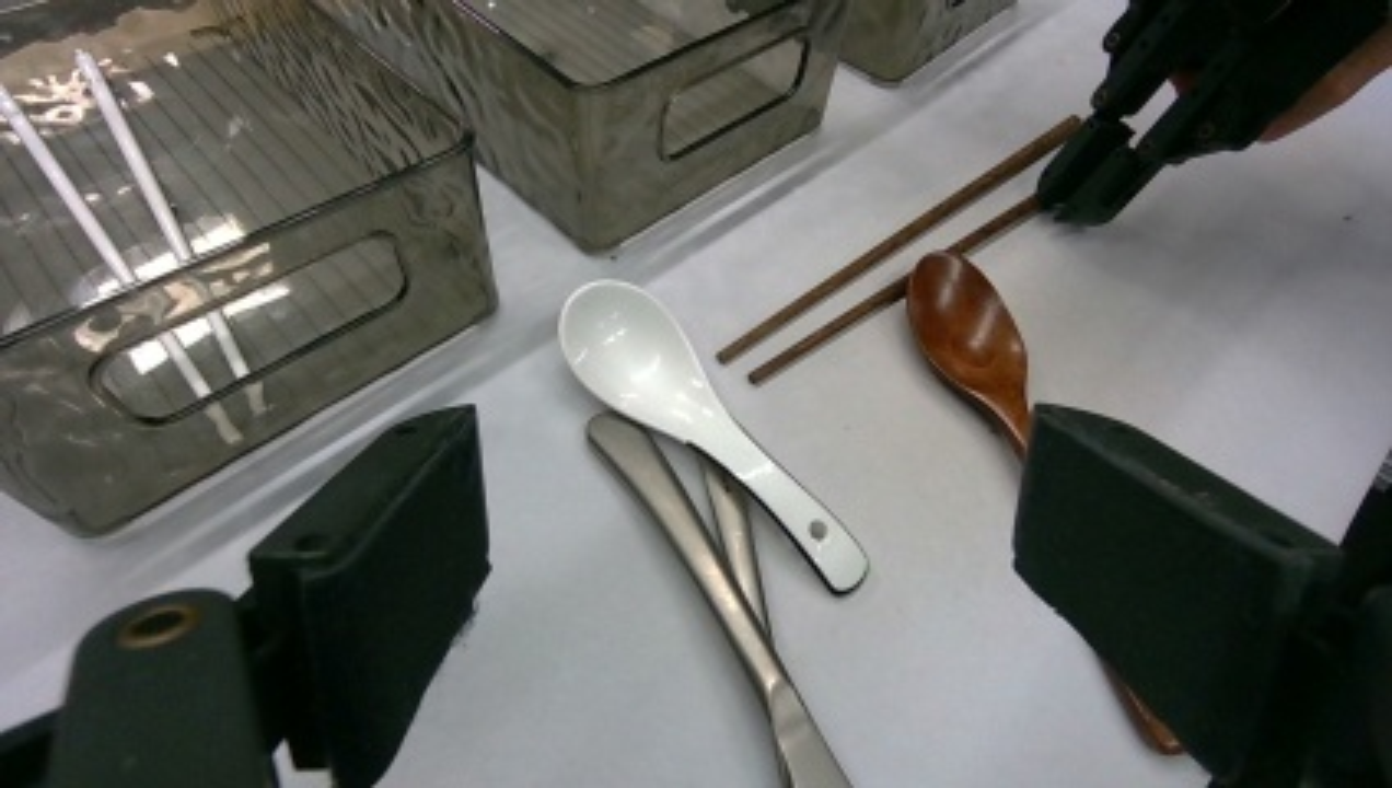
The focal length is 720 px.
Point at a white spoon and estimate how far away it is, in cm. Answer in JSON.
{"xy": [625, 346], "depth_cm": 25.2}
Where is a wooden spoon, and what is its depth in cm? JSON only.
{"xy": [960, 316], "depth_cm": 26.6}
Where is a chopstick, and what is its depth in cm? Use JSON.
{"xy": [963, 192], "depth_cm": 33.1}
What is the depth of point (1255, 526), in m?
0.07
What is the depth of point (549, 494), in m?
0.23
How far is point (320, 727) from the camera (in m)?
0.07
